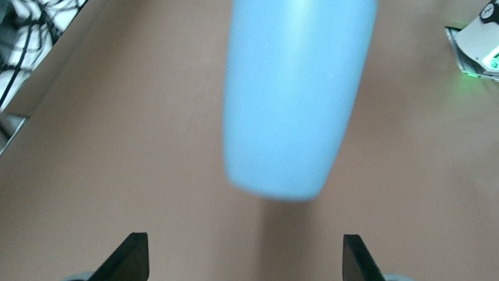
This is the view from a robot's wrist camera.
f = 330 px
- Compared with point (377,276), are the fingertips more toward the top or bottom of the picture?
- The fingertips are closer to the top edge than point (377,276).
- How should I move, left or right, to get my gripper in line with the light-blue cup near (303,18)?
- The light-blue cup near (303,18)? right.
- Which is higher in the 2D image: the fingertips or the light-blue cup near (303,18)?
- In the 2D image, the light-blue cup near (303,18) appears higher than the fingertips.
